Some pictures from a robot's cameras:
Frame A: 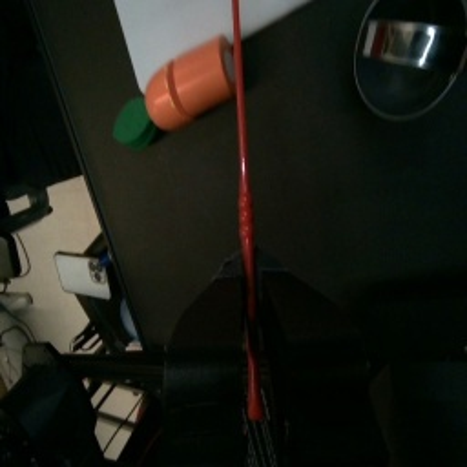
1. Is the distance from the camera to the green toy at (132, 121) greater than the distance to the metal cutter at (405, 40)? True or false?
True.
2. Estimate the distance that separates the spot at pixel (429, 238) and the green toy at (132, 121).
261 mm.
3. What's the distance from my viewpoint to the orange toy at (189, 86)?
206 mm.
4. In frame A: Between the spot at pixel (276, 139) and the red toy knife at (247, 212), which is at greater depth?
The spot at pixel (276, 139).
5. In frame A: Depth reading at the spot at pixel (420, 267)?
216 mm.
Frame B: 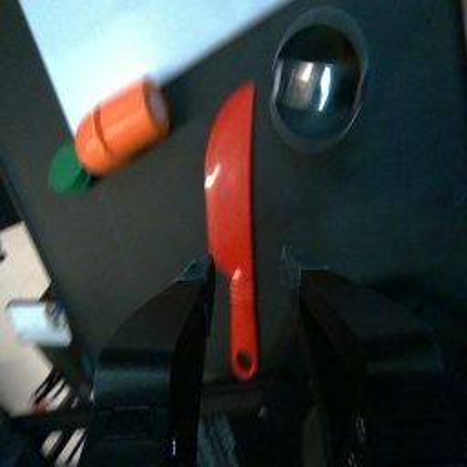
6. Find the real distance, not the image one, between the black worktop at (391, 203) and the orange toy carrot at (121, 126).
198 mm.
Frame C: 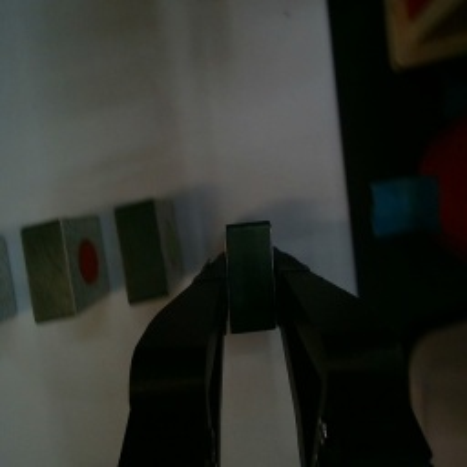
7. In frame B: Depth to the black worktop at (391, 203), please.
203 mm.
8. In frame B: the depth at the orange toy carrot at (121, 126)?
203 mm.
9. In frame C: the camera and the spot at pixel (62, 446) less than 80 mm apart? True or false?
False.
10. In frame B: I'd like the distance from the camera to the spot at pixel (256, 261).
248 mm.
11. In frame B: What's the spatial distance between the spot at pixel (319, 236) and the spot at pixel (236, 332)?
106 mm.
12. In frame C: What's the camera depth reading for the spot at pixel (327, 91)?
162 mm.
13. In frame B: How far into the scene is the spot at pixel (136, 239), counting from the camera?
275 mm.
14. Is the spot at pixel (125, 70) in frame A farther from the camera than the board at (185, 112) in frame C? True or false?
True.
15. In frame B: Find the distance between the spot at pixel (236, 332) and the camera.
271 mm.
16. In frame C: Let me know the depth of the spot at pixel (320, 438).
85 mm.
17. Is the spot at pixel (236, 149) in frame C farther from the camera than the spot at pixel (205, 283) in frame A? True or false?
False.
